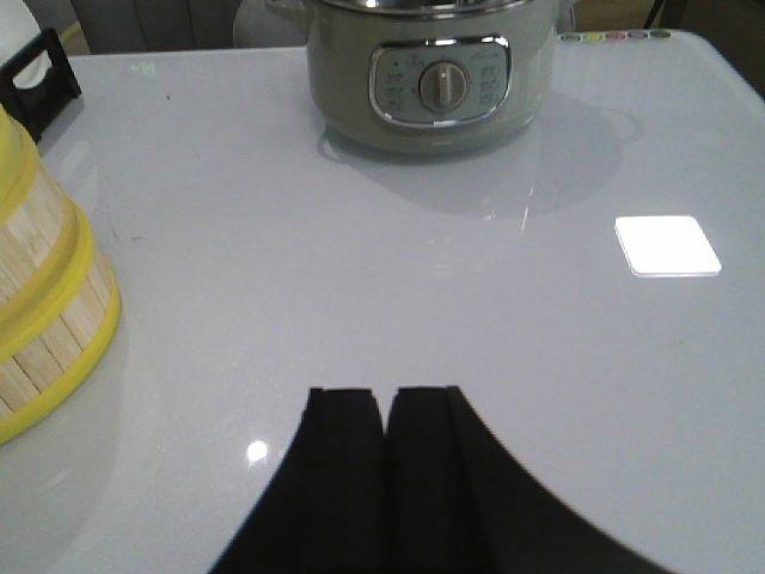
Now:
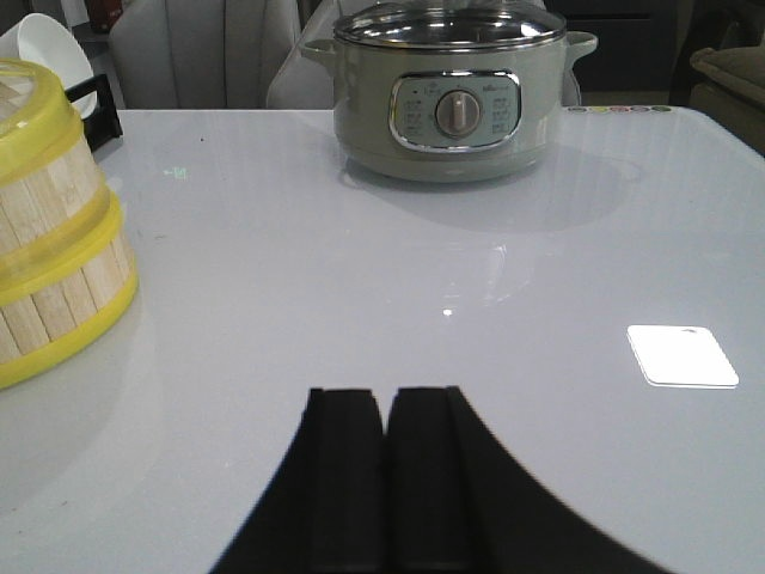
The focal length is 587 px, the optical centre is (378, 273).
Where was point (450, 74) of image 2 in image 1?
[433, 44]
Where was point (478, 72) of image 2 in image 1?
[464, 39]
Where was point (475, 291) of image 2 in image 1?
[466, 296]
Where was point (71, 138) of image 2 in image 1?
[27, 177]
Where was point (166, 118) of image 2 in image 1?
[126, 67]
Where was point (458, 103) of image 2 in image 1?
[443, 76]
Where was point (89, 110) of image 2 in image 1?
[40, 74]
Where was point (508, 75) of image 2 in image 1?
[496, 41]
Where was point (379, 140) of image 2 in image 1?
[360, 112]
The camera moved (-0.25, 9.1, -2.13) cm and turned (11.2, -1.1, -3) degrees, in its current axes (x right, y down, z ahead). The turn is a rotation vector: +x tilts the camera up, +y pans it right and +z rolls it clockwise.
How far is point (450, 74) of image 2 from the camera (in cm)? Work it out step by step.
Match in image 1: (433, 44)
Lens distortion: small
Without the rotation = (433, 44) rotated by (-11.2, 1.1, 3) degrees = (450, 171)
Disparity in y = 171 - 74 = 97 px
Pixels from centre = 171 - 273 = -102 px
Depth = (focal length * move down - pixels from centre * move ahead) / disparity = (587 * 9.1 - (-102) * (-2.13)) / 97 = (5341.7 - 217.26) / 97 = 5124.44 / 97 = 52.8 cm
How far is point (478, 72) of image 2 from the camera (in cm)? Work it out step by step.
Match in image 1: (464, 39)
Lens distortion: small
Without the rotation = (464, 39) rotated by (-11.2, 1.1, 3) degrees = (479, 168)
Disparity in y = 168 - 72 = 96 px
Pixels from centre = 168 - 273 = -105 px
Depth = (focal length * move down - pixels from centre * move ahead) / disparity = (587 * 9.1 - (-105) * (-2.13)) / 96 = (5341.7 - 223.65) / 96 = 5118.05 / 96 = 53.3 cm
